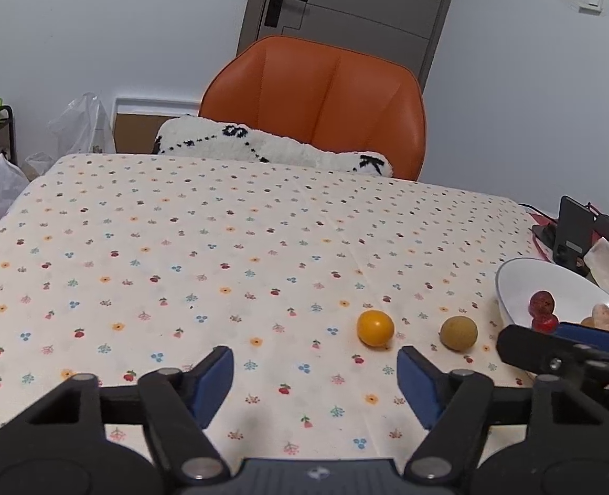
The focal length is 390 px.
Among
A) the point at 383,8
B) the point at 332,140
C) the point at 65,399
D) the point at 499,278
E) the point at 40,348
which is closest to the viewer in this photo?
the point at 65,399

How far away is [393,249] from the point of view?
1.243 feet

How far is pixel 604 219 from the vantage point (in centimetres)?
63.8

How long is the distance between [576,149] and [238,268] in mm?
1108

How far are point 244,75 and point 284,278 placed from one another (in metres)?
0.619

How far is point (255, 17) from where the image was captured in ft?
4.569

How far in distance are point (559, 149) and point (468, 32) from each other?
733 mm

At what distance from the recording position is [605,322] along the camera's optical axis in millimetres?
241

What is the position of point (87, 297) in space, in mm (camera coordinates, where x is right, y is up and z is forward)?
(-146, -33, 234)

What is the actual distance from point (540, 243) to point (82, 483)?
0.589 m

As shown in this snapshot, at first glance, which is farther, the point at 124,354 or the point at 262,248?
the point at 262,248

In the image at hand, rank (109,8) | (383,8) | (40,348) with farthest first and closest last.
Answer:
(383,8) → (109,8) → (40,348)

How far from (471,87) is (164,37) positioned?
49.66 inches

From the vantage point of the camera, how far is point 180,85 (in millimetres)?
1495

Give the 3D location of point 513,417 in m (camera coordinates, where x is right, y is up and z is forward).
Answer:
(0.054, -0.044, 0.084)

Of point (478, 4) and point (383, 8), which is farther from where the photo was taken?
point (383, 8)

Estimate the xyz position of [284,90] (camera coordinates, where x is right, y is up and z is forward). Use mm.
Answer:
(-46, 339, 798)

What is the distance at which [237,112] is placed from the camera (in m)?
0.783

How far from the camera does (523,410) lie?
0.270 ft

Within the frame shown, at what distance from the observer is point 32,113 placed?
4.428 feet

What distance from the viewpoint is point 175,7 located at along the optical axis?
1.303 m

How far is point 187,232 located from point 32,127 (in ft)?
5.346

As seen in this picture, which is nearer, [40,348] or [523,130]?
[40,348]
